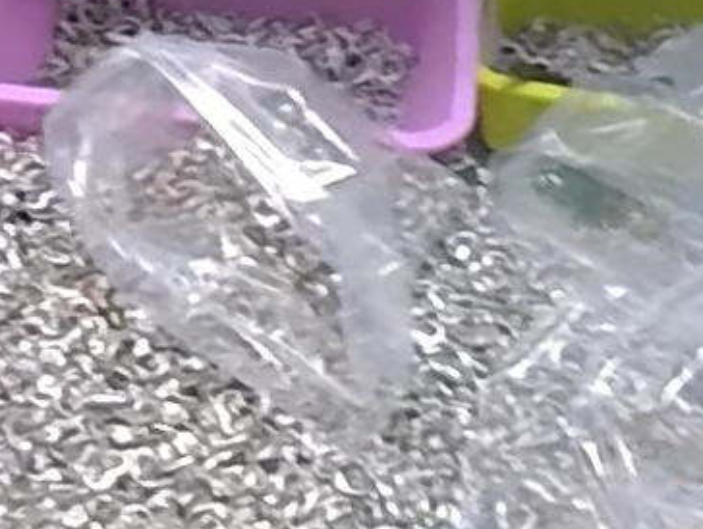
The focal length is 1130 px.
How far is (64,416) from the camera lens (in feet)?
1.55

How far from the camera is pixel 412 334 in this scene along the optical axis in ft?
1.68

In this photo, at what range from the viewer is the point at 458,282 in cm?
55.2

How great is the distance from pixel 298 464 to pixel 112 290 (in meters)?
0.12

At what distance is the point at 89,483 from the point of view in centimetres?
46.2

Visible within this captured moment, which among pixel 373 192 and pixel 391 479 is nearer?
pixel 391 479

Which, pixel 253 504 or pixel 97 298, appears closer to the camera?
pixel 253 504

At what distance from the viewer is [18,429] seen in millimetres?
481

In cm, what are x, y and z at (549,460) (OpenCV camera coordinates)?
(8.6, 8.5, 49.4)

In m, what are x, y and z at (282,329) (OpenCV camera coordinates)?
(-0.031, 0.029, 0.502)

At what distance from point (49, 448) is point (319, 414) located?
116mm

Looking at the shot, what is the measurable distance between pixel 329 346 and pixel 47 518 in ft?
0.46

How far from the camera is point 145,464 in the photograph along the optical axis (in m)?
0.47

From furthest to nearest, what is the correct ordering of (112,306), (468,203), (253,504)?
(468,203) > (112,306) > (253,504)

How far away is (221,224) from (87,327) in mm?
75

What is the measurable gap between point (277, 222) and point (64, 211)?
0.443 feet

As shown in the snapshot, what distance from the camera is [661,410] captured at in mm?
508

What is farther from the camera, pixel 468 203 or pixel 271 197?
pixel 468 203

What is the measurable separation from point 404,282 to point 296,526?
0.430 feet

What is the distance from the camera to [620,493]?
19.37 inches

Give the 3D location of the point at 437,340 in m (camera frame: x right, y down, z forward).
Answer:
(0.039, 0.035, 0.515)

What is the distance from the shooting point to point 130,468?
46.2 centimetres

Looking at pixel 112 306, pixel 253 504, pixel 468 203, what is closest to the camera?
pixel 253 504
